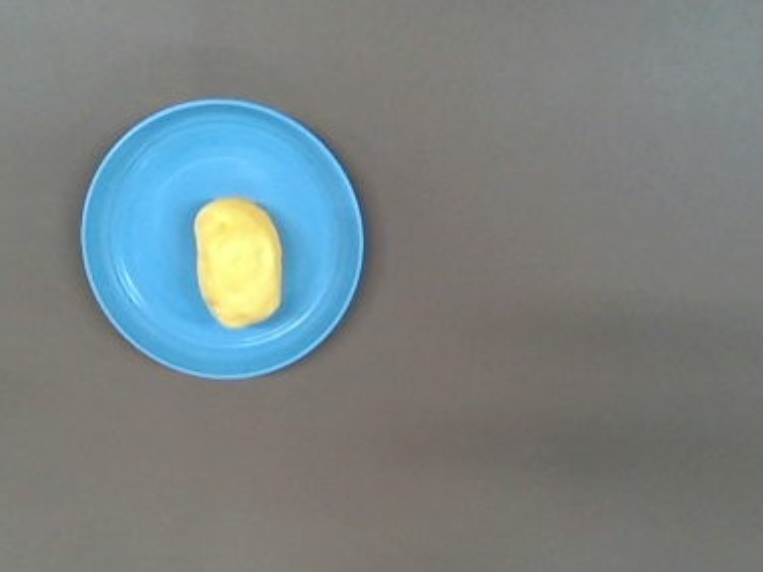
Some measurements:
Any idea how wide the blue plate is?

My estimate is 201 millimetres.

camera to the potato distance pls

Its depth is about 526 millimetres.

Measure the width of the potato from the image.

Something like 57 millimetres.

